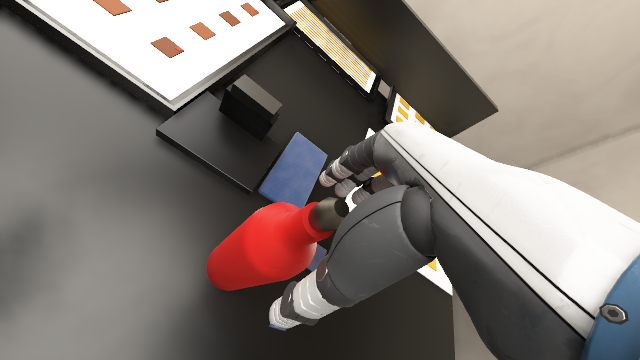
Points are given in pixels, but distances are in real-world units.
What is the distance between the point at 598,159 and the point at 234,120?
8.204ft

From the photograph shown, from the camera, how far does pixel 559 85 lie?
156.2cm

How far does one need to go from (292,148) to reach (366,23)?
0.80 m

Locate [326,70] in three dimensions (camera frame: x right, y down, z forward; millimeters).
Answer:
(26, -446, 926)

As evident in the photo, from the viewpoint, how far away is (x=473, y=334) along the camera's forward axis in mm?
1635

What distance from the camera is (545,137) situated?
5.987 feet

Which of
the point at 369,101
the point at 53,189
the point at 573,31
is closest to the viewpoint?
the point at 53,189

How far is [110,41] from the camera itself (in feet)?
1.54

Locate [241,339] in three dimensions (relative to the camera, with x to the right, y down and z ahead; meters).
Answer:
(-0.138, 0.281, 0.400)

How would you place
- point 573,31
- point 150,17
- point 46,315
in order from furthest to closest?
point 573,31 > point 150,17 > point 46,315

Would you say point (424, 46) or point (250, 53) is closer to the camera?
point (250, 53)

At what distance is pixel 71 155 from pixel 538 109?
2489mm

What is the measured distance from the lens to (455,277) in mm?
80

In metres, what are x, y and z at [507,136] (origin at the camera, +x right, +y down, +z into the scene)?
(1.580, -0.366, 1.914)

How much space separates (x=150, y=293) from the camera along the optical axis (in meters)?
0.36

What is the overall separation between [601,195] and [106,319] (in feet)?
8.21

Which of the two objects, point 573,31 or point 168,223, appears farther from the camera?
point 573,31

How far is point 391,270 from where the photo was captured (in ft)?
0.34

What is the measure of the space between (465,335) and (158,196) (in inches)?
85.10

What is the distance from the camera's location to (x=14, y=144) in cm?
34.4

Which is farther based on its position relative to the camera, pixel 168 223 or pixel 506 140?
pixel 506 140

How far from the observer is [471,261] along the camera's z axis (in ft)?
0.23

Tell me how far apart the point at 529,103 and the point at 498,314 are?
2.30m
